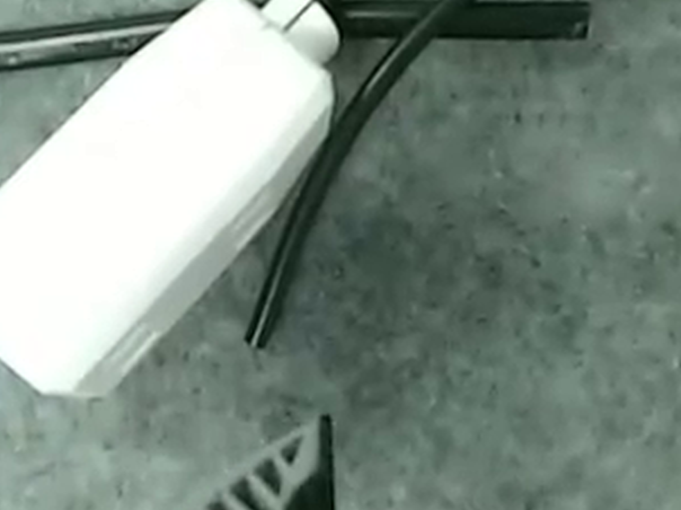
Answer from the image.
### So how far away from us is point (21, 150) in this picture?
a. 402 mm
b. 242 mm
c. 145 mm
c

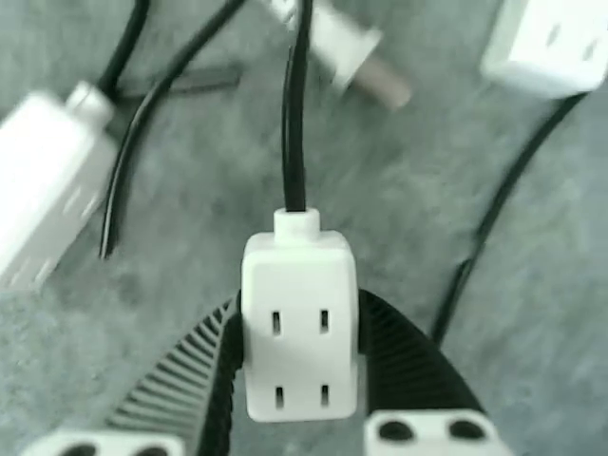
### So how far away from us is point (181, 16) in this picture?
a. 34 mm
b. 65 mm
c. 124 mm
c

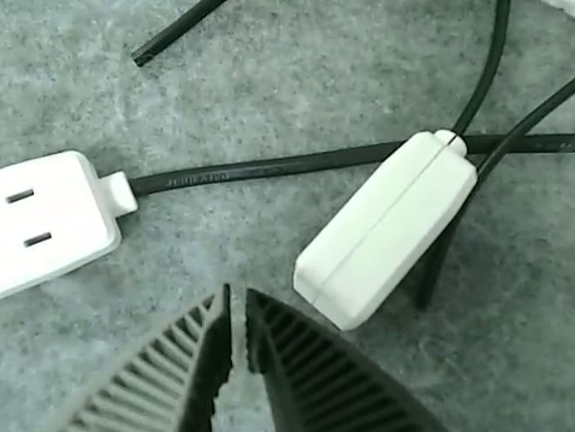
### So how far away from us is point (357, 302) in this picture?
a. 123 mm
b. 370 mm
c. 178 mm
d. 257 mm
a

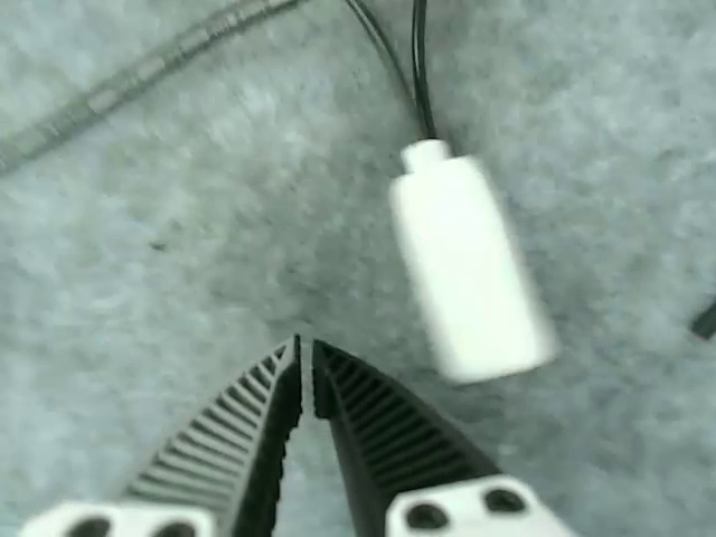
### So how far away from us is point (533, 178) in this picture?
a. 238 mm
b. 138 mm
b

